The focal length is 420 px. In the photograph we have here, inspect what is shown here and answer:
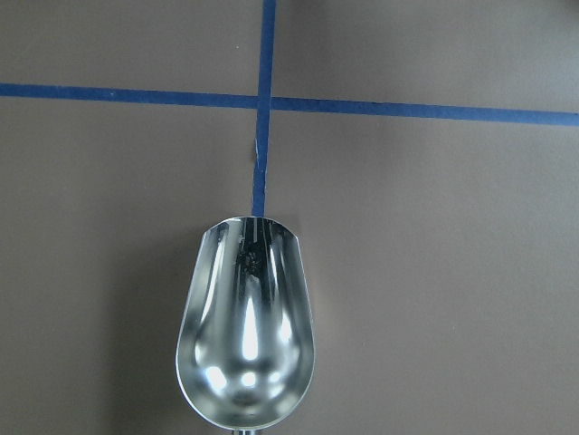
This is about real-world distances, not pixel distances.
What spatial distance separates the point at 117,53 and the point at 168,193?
115 millimetres

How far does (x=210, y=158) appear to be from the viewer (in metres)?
0.33

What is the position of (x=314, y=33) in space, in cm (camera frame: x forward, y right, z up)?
(32.6, 1.8, 14.2)

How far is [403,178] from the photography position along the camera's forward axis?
329 millimetres

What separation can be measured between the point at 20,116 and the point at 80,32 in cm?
8.0

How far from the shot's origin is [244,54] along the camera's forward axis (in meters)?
0.33

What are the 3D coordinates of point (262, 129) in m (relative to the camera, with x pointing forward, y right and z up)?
(0.327, -0.022, 0.068)

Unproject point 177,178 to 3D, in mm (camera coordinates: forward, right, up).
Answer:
(328, -88, 29)

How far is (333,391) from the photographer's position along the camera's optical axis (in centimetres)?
33.3

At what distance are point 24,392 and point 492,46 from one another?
0.46 meters

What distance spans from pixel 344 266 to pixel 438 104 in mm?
147

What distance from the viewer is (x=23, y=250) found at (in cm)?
32.8

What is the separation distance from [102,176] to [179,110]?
79 millimetres

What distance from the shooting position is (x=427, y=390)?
1.095ft

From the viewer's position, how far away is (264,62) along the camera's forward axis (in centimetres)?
32.6

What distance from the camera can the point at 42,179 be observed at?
327 mm

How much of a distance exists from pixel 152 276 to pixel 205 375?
0.09m

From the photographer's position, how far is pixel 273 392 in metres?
0.30
